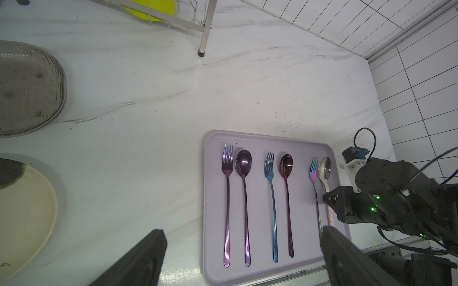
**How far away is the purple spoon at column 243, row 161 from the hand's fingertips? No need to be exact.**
Roughly 25 centimeters.

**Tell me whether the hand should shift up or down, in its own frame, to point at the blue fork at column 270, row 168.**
Down.

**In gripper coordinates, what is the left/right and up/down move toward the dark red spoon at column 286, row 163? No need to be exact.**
13 centimeters to the right, then 13 centimeters down.

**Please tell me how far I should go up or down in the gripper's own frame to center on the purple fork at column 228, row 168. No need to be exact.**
11 centimeters down.

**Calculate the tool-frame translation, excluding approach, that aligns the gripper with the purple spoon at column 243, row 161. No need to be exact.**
2 centimeters to the right, then 10 centimeters down.

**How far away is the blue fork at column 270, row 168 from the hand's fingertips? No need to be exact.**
Roughly 30 centimeters.

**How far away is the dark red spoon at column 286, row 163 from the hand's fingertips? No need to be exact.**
Roughly 32 centimeters.

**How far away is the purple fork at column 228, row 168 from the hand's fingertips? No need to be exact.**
Roughly 24 centimeters.

